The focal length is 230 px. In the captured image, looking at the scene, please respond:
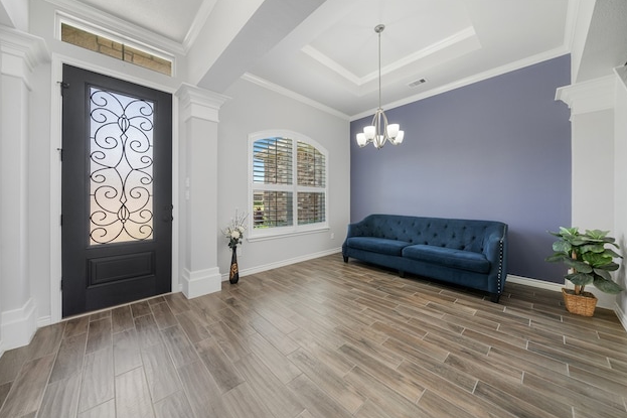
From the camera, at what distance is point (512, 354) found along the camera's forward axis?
1.78 metres

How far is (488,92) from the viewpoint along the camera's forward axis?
3.50 m

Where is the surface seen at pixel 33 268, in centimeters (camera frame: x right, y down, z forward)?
(-262, 56, 208)

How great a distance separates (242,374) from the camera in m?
1.55

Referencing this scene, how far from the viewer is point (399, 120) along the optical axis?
450 cm

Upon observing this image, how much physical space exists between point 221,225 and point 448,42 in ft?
13.3

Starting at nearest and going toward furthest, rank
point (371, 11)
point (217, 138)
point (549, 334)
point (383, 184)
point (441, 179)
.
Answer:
point (549, 334) < point (371, 11) < point (217, 138) < point (441, 179) < point (383, 184)

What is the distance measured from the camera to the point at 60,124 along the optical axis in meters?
2.18

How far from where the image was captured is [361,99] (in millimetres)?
4394

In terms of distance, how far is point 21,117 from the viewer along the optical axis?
6.05ft

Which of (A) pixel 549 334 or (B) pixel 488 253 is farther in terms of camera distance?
(B) pixel 488 253

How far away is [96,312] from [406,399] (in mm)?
3019

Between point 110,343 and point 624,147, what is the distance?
512cm

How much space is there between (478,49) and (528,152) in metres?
1.57

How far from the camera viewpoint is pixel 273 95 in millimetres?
3910

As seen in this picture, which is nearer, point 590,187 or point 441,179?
point 590,187

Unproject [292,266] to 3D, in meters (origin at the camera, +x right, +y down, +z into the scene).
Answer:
(-0.38, 1.03, 4.05)

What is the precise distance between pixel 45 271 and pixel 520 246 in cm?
564

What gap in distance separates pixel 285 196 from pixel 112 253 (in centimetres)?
253

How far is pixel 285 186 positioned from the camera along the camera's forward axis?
4158mm

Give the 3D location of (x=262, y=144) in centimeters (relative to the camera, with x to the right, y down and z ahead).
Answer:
(-87, -109, 381)

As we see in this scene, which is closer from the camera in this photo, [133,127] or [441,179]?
[133,127]

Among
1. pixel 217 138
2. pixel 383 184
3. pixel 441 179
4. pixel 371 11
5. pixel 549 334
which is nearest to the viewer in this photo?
pixel 549 334
